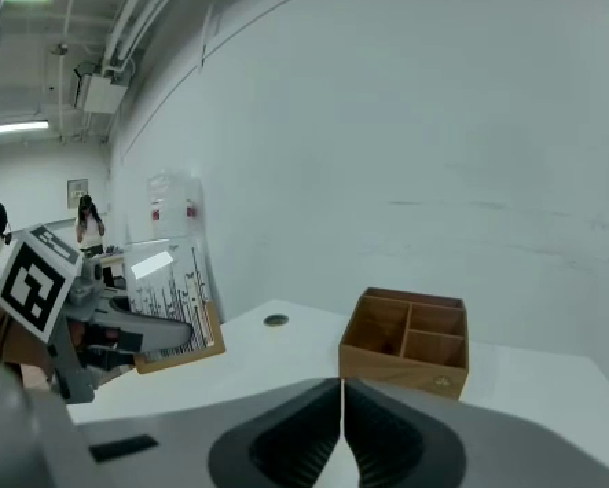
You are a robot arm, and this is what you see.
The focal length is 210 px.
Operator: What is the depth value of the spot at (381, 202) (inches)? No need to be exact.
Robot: 25
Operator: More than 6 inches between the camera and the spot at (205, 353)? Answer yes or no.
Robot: yes
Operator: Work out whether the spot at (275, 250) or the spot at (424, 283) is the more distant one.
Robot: spot at (275, 250)
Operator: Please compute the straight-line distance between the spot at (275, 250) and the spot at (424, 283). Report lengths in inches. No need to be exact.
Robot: 25
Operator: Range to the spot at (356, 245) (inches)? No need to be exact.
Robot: 28
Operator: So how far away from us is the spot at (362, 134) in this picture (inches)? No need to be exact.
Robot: 25
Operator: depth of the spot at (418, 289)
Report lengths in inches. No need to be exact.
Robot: 23
